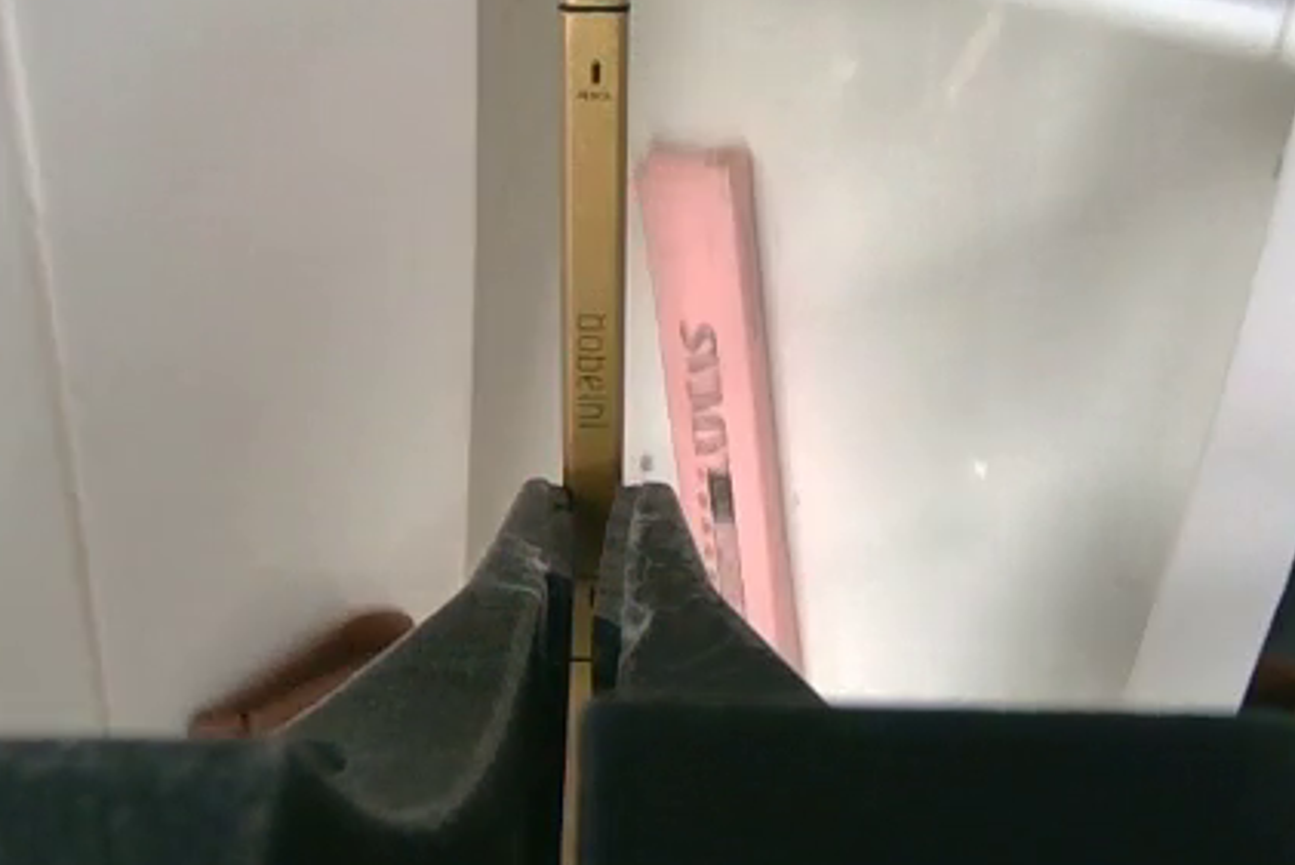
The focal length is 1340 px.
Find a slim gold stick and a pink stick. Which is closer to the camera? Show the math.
Slim gold stick: pixel (595, 69), depth ≈ 12.7 cm
Pink stick: pixel (721, 392), depth ≈ 27.2 cm
Compare the depths: 12.7 < 27.2
Closer: slim gold stick
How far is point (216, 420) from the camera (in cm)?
19.5
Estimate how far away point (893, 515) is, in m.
0.280
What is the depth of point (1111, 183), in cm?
23.3
